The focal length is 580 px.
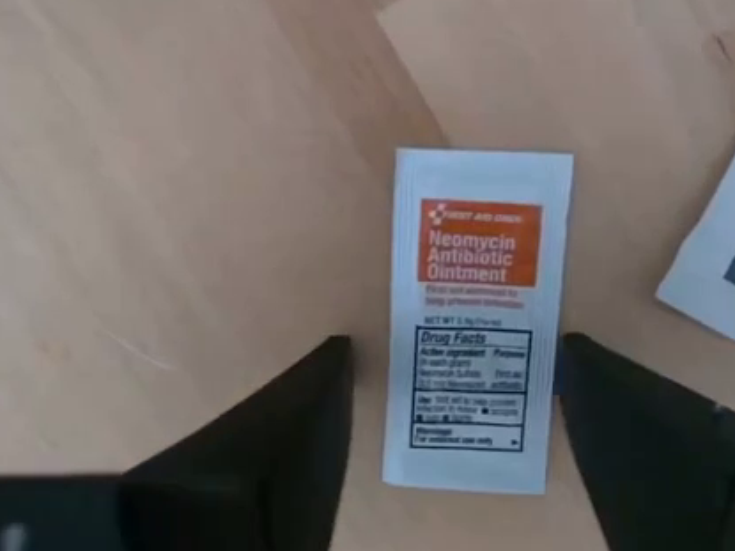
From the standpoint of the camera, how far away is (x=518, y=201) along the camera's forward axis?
0.329ft

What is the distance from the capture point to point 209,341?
11.1cm

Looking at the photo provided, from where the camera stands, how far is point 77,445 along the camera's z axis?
117 mm

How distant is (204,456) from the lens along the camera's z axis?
6.4 centimetres

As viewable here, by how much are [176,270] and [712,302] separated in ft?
0.323

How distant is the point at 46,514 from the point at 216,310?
7.6 centimetres

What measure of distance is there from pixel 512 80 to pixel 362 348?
55 mm

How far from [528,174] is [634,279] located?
1.08 inches

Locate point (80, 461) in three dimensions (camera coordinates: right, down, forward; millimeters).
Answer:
(-56, 37, 118)

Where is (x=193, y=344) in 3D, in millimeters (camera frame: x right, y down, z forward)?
(-33, 13, 111)

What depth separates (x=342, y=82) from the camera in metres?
0.100

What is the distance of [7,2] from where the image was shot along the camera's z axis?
0.338 feet

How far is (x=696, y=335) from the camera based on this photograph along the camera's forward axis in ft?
0.334

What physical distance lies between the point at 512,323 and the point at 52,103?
9.2cm

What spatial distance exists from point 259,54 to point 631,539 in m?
0.096

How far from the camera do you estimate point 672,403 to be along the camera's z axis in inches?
2.89

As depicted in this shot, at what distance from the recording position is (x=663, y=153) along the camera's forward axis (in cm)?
9.7

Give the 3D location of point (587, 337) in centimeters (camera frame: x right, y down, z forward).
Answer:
(4.0, 1.1, 10.2)
